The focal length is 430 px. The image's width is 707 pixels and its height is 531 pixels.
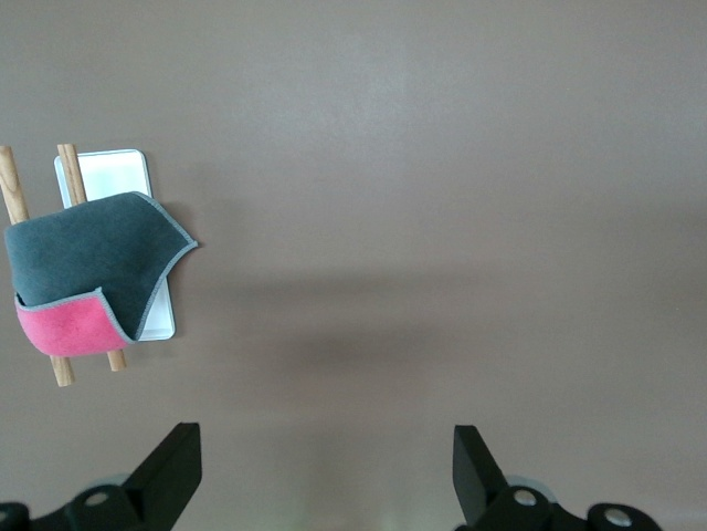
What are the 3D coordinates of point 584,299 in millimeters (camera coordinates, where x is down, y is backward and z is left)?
(37, -551, -295)

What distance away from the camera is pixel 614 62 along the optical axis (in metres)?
0.487

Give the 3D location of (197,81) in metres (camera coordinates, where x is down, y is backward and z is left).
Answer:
(-0.219, -0.493, 0.185)

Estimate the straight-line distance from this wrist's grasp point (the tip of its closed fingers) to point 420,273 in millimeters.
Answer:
394

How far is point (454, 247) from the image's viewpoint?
536mm

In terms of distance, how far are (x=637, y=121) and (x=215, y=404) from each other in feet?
2.109

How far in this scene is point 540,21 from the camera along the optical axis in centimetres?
47.8

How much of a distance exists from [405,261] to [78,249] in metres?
0.356

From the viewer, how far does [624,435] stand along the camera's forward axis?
0.596 m

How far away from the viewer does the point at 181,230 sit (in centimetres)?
51.6

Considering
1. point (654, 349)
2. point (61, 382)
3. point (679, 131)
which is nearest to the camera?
point (61, 382)

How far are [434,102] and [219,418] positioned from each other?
1.636 ft

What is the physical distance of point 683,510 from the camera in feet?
2.044

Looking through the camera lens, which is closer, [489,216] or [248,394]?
[489,216]

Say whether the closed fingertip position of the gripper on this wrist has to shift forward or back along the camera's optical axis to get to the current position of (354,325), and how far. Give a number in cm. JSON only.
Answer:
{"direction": "forward", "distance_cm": 39.5}

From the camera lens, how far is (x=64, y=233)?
40.8 centimetres

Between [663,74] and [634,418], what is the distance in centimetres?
44.4

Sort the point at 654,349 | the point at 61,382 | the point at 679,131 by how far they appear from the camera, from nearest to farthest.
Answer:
1. the point at 61,382
2. the point at 679,131
3. the point at 654,349

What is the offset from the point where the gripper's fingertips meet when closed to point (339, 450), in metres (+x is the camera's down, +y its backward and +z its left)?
(0.192, -0.438, 0.014)

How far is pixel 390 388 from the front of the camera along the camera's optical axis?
1.903ft

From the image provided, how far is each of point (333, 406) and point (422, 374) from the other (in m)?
0.130

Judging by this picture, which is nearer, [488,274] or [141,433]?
[488,274]

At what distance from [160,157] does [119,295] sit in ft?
0.576

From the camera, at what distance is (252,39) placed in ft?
1.583

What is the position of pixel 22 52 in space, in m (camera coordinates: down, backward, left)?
(-0.248, -0.486, 0.381)

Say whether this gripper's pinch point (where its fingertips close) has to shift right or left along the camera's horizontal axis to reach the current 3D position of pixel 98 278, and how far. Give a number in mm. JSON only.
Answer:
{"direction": "left", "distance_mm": 249}

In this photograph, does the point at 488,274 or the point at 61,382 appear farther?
the point at 488,274
